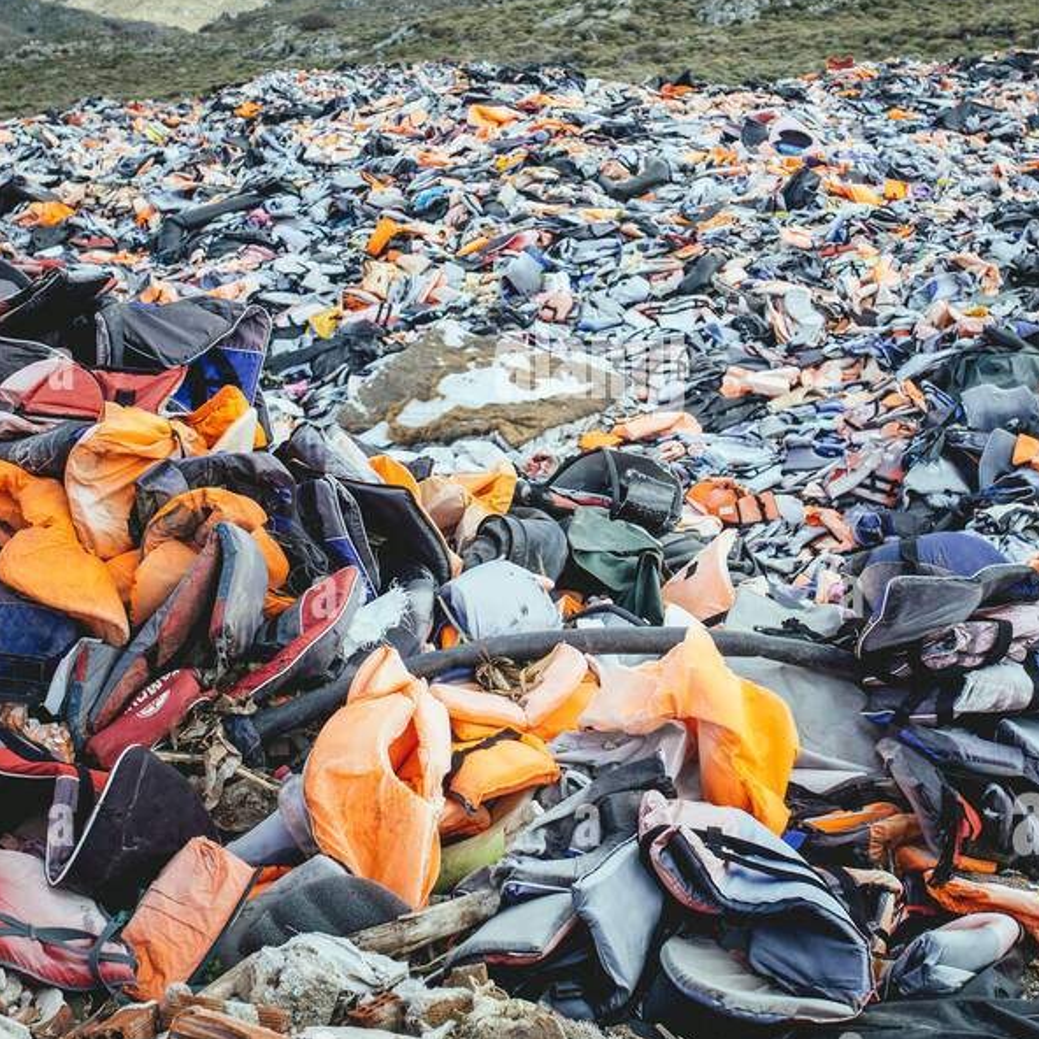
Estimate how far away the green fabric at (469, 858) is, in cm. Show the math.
Edges: (433, 889), (505, 842)
Real size ≈ 22.7 cm
Size in the image = √((505 − 433)² + (889 − 842)²) = 86 px
Focal length ≈ 1090 px
Distance = focal length × real size ÷ size in the image = 1090 × 22.7 ÷ 86 = 287.7 cm
